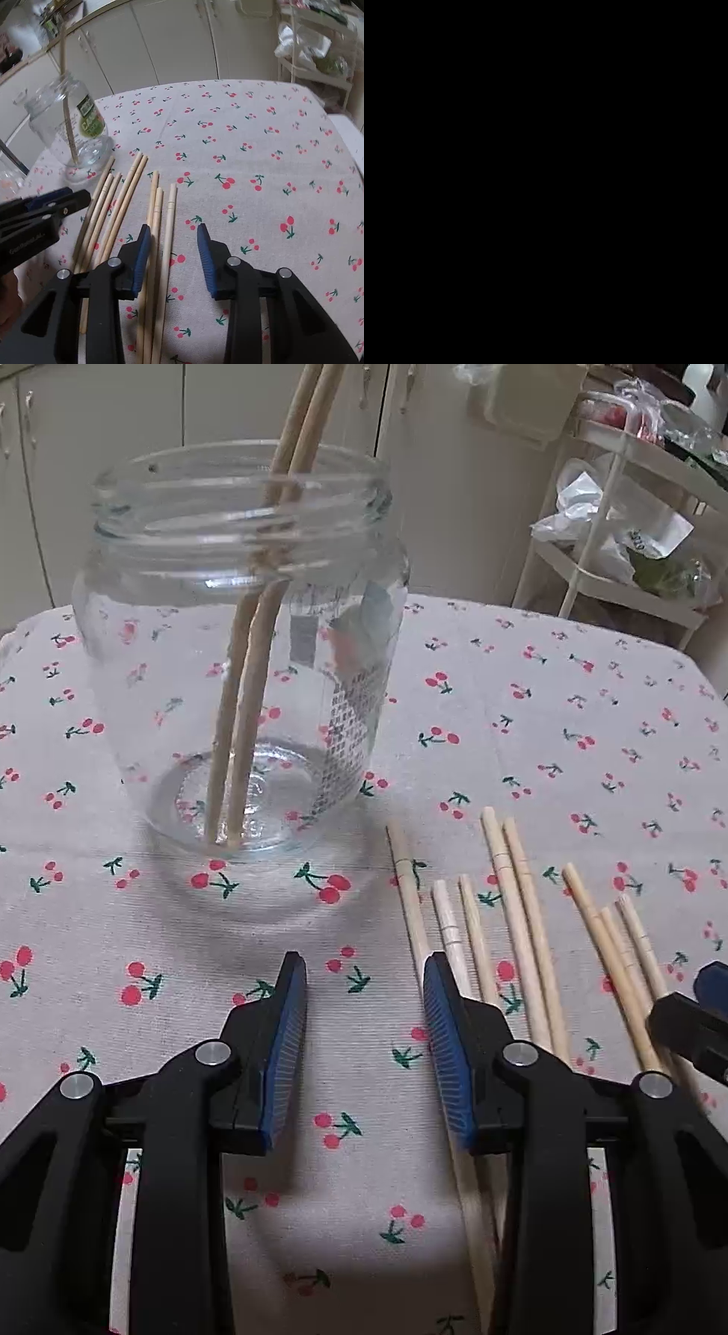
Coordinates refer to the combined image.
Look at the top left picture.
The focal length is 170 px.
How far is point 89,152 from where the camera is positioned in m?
0.190

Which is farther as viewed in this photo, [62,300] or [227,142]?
[227,142]

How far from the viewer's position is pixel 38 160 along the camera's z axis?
25.3 cm

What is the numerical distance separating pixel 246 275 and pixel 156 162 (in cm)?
14.1

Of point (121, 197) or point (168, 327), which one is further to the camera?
point (121, 197)

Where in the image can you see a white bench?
(354, 156)

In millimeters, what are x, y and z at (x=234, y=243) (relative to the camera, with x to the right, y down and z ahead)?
(39, 45, 118)

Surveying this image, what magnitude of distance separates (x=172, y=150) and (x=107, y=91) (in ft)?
3.984

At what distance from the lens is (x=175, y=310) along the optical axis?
0.097 meters

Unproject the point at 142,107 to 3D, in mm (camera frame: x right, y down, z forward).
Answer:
(-62, -121, 256)

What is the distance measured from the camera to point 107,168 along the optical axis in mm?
192

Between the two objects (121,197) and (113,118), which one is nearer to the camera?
(121,197)

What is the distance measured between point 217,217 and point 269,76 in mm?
982

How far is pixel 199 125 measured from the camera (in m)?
0.200

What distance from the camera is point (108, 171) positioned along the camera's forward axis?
0.621ft

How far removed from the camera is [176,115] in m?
0.222

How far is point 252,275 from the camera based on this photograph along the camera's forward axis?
0.065 m

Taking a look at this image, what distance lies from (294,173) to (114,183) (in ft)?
0.594
